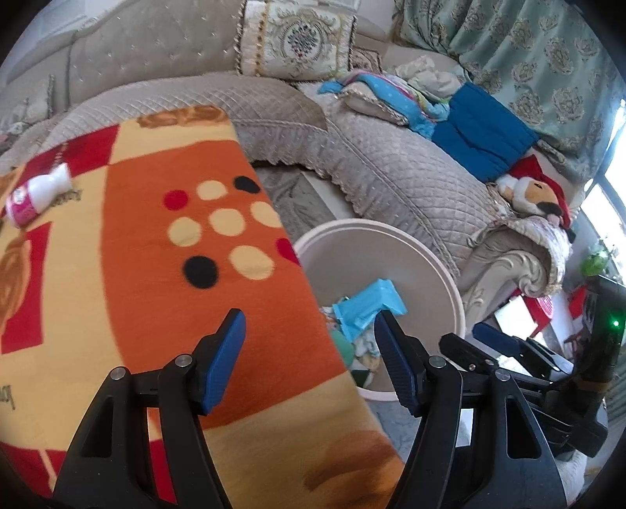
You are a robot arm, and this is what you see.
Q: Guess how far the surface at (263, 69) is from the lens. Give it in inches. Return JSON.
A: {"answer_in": 39.4}
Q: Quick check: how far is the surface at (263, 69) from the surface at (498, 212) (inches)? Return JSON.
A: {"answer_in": 50.9}
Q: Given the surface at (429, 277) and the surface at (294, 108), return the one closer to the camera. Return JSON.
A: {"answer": "surface at (429, 277)"}
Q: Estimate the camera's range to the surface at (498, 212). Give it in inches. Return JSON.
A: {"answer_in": 24.6}
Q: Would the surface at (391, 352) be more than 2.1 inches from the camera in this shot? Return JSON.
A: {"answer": true}
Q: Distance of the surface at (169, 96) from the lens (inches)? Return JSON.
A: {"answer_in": 27.0}
